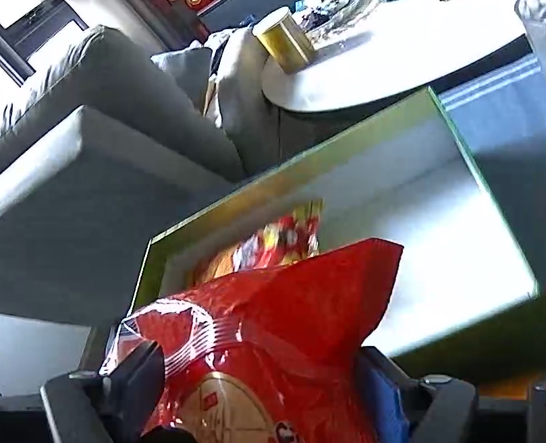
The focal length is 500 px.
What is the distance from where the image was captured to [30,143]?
0.639 m

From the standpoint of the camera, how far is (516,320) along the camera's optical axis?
0.631 feet

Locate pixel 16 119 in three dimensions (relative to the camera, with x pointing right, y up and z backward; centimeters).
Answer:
(-35.7, 14.5, -62.9)

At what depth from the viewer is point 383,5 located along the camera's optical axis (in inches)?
37.51

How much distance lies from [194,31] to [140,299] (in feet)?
7.315

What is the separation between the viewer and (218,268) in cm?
39.1

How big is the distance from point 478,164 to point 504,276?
10.8 cm

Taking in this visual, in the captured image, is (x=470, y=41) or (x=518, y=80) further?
(x=470, y=41)

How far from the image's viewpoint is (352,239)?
380 mm

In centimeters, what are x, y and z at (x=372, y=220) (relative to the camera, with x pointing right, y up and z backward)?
(7.6, 0.1, -38.0)

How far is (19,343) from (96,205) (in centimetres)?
80.9

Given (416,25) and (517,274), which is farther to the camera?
(416,25)

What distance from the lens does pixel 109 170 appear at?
589 millimetres

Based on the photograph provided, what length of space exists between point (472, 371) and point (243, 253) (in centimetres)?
20.0

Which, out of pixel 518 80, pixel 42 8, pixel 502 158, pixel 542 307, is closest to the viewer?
pixel 542 307

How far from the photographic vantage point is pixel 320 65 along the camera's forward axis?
915 mm

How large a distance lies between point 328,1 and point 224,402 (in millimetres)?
1095

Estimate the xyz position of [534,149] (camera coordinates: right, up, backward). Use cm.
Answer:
(18.8, 5.3, -32.5)

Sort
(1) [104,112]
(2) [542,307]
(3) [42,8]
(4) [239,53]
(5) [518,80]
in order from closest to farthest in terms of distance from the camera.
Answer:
(2) [542,307], (5) [518,80], (1) [104,112], (4) [239,53], (3) [42,8]

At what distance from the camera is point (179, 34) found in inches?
92.99

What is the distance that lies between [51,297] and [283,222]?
2.137 feet

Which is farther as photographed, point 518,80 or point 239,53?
point 239,53

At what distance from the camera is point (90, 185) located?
601 millimetres
